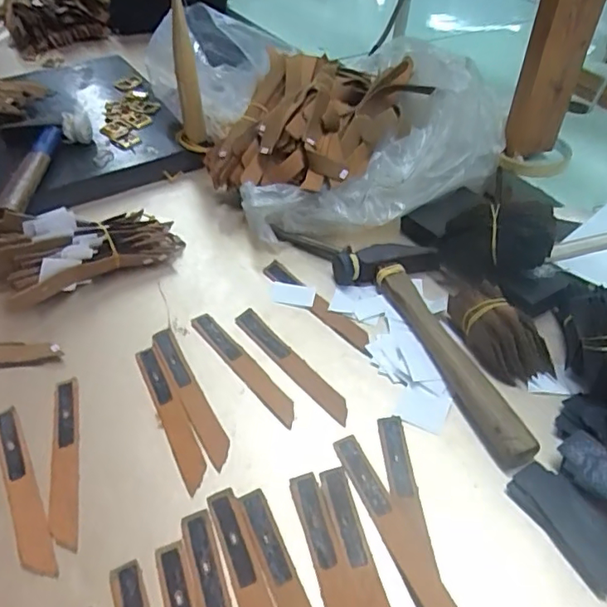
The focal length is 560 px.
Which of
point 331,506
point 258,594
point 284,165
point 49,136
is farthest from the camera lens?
point 49,136

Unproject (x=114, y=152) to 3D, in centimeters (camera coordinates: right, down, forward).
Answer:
(-20.3, -16.2, 59.8)

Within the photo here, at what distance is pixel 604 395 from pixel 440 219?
0.703ft

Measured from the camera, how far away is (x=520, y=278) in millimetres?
450

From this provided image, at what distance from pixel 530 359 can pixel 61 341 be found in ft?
1.151

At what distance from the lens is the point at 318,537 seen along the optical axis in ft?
1.048

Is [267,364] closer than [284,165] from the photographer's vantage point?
Yes

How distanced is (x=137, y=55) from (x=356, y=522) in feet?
2.428

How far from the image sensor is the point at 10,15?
883mm

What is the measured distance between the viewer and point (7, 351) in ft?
1.376

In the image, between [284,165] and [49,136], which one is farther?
[49,136]

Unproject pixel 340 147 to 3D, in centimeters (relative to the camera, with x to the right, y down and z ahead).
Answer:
(3.5, -14.7, 52.6)

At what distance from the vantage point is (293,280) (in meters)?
0.478

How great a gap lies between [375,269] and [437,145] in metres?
0.143

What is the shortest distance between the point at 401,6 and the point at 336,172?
245 mm

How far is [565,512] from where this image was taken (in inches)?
12.88

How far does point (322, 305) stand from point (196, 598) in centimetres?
23.5

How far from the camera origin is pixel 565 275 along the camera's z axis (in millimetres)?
443

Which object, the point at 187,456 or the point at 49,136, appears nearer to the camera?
the point at 187,456

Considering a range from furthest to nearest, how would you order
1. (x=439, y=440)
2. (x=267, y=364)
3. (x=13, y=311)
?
(x=13, y=311)
(x=267, y=364)
(x=439, y=440)

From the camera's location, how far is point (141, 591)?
29.8cm

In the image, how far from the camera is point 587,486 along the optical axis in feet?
1.087

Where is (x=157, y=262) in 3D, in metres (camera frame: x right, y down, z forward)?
(-0.128, -0.036, 0.492)
